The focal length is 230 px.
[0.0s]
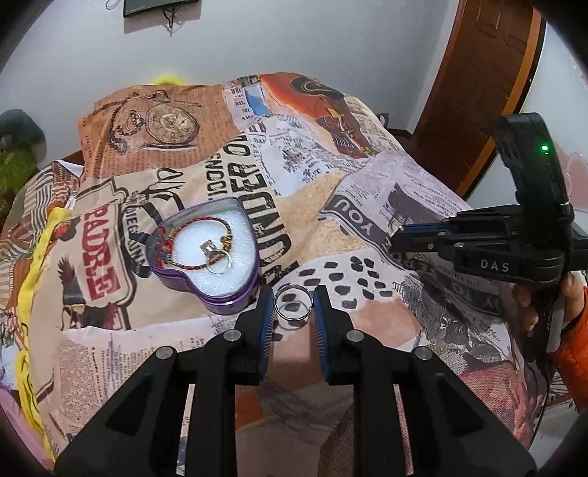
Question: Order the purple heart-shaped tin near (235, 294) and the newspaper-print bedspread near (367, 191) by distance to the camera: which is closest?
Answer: The purple heart-shaped tin

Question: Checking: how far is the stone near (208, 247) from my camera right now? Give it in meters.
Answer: 0.179 m

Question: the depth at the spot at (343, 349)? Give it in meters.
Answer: 0.075 m

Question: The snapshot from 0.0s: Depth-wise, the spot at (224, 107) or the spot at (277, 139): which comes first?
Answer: The spot at (277, 139)

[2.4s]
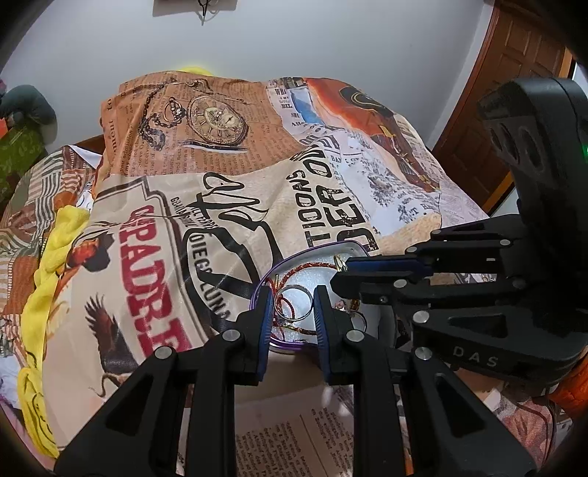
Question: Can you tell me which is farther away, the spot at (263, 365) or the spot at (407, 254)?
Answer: The spot at (407, 254)

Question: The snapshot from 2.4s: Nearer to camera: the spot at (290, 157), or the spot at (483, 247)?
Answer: The spot at (483, 247)

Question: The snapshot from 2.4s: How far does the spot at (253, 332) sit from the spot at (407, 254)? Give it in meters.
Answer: 0.101 m

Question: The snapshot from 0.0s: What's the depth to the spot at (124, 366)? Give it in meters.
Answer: 0.119 m

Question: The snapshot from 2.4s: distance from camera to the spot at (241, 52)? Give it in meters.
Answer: 0.855 m

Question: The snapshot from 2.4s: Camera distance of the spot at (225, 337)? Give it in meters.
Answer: 0.076 m

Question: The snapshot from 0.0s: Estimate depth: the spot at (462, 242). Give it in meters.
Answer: 0.122 m

